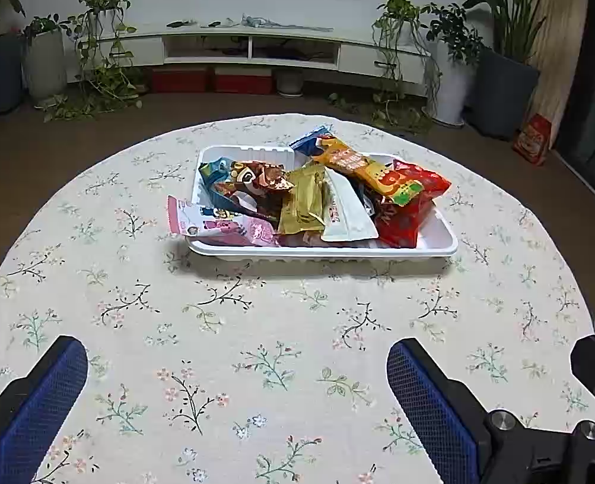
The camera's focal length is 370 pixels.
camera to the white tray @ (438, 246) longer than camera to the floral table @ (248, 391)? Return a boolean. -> true
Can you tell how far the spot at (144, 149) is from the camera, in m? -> approximately 0.51 m
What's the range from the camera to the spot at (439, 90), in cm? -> approximately 201 cm
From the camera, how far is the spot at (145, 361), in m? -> approximately 0.25 m
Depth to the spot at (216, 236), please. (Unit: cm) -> approximately 33 cm
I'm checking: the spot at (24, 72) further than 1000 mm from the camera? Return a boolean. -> true
